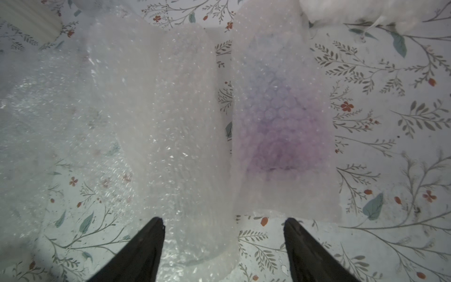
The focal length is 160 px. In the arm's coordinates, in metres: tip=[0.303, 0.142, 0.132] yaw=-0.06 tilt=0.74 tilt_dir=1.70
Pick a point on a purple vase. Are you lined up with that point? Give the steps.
Purple vase: pixel (276, 129)
Going straight down, the gripper lands at: (239, 203)
Offset right in the picture ≈ 0.037 m
Offset up in the picture ≈ 0.063 m
Picture right, in the arm's axes = (cos(yaw), sin(yaw)) = (cos(-0.06), sin(-0.06)) = (0.998, -0.060)
Picture up, in the arm's axes = (-sin(yaw), cos(yaw)) = (0.060, 0.998)
Move = offset right × picture right + offset up × picture up = 0.037 × (0.998, -0.060) + 0.063 × (0.060, 0.998) = (0.041, 0.061) m
New position = tip + move = (0.303, 0.142) + (0.041, 0.061) = (0.344, 0.203) m
Distance to move = √(0.041² + 0.061²) = 0.073 m
Lined up (within 0.02 m)? 0.073 ≥ 0.02, so no
